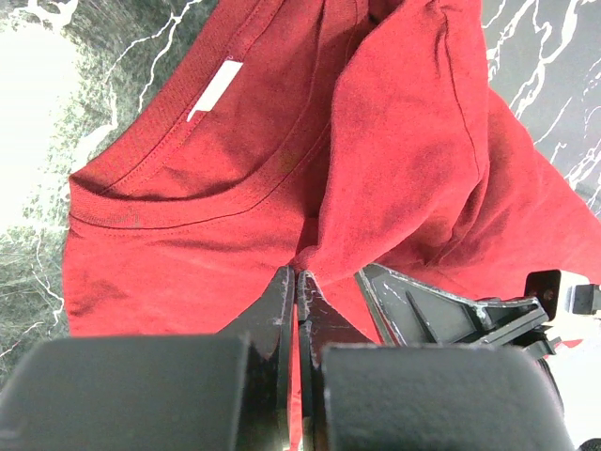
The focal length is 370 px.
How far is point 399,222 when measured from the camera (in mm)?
225

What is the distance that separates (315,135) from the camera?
0.731 ft

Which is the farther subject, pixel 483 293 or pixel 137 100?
pixel 483 293

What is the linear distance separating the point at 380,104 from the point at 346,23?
4.8 centimetres

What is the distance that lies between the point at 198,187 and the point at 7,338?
0.499 feet

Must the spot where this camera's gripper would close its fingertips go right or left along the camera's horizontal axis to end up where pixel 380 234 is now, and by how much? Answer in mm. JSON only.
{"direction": "right", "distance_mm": 49}

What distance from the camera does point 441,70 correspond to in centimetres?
21.8

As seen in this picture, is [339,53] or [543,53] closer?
[339,53]

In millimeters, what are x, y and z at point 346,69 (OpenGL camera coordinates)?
(24, 86, -195)

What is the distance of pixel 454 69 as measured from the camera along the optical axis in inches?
8.66

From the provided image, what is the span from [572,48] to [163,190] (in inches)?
12.28

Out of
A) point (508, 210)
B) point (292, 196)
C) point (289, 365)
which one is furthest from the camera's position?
point (508, 210)

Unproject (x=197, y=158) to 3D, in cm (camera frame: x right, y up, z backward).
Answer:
(-5.9, 4.0, -20.8)

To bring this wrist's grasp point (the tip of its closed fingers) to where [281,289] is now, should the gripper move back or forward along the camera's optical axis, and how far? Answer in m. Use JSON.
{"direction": "back", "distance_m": 0.035}

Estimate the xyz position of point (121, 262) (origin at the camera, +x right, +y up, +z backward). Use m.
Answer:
(-0.110, -0.021, -0.222)

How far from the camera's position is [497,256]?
1.120 feet

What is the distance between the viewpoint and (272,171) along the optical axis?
0.225 m

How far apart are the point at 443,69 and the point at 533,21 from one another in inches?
3.70

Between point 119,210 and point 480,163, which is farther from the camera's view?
point 480,163

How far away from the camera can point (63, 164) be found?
0.188 m

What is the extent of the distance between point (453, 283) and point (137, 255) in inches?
10.81

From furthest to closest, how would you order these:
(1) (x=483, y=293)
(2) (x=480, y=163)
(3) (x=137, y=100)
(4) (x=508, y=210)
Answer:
(1) (x=483, y=293), (4) (x=508, y=210), (2) (x=480, y=163), (3) (x=137, y=100)

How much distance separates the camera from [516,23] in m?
0.245

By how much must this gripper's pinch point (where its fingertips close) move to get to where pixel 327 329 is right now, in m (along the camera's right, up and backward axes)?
(0.008, -0.004, 0.065)

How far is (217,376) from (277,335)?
0.048 metres

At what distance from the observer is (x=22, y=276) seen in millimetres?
208

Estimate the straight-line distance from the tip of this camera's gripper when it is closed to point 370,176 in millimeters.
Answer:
97
